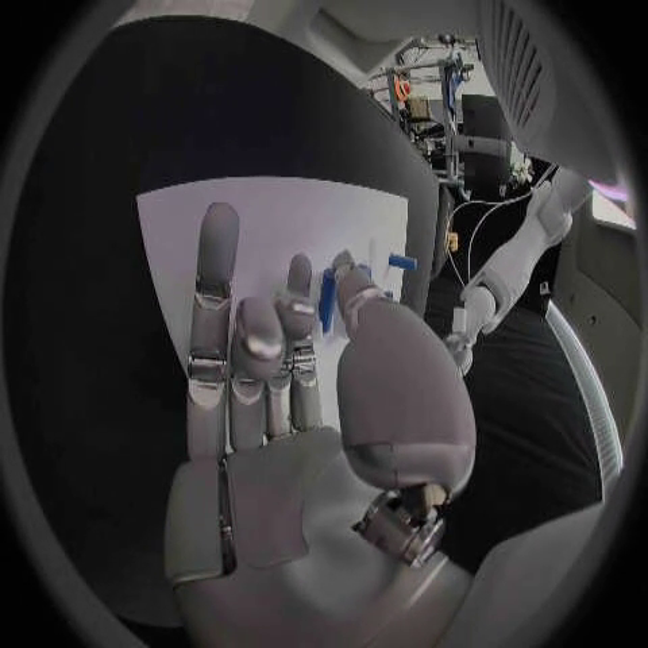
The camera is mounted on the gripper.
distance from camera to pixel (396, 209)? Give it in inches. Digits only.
10.5
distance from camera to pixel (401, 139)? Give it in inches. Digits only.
9.7
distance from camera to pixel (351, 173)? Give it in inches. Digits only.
6.9
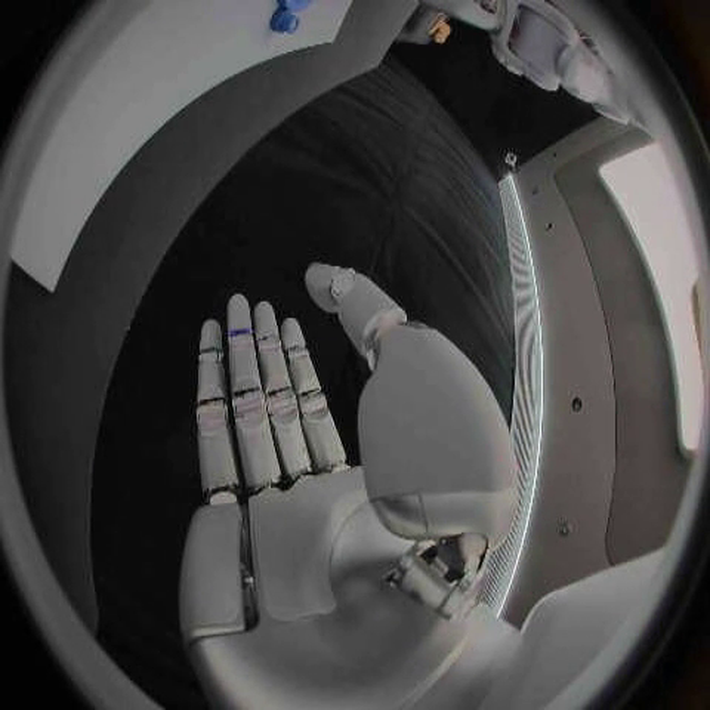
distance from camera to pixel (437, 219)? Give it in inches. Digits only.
39.9
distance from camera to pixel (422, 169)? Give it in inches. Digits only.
40.8
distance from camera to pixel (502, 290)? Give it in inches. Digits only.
54.4
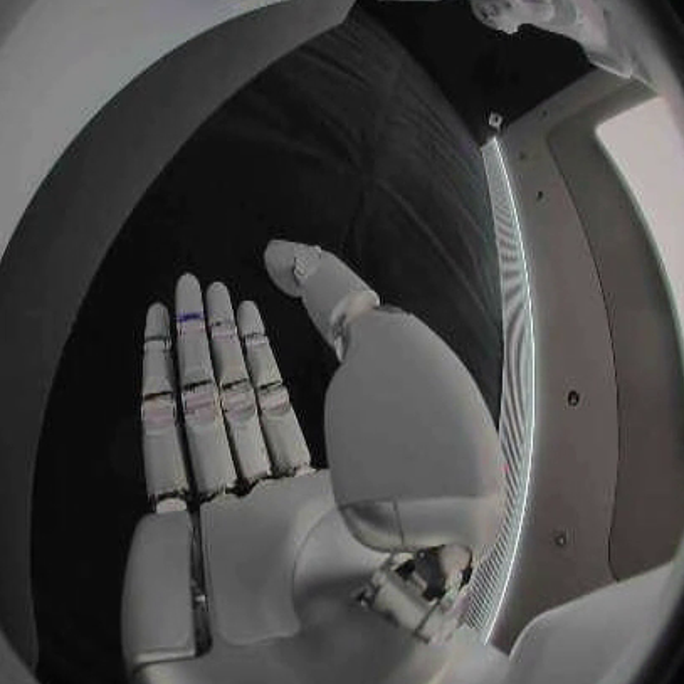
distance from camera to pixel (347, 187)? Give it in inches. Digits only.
31.6
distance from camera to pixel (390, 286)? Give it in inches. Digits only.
34.2
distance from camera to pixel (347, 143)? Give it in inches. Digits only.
33.2
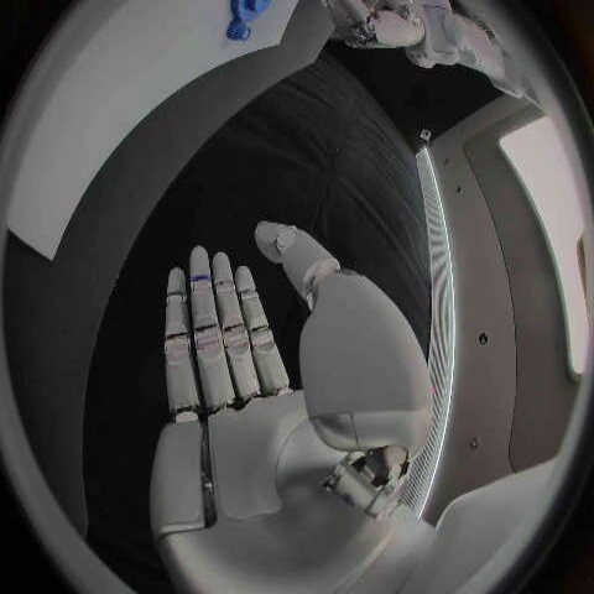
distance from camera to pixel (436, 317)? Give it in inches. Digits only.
50.7
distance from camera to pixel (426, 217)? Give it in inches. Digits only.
67.0
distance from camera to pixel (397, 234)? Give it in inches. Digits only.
45.8
